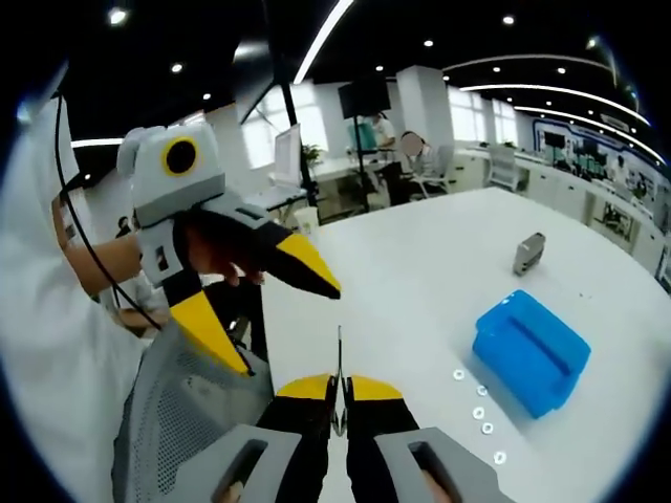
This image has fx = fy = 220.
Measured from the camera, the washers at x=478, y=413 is 18.0 centimetres away.
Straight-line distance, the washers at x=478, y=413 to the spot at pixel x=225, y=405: 30.6 centimetres.
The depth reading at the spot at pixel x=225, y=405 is 21.0 centimetres.
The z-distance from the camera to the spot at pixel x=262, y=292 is 47.2 centimetres.
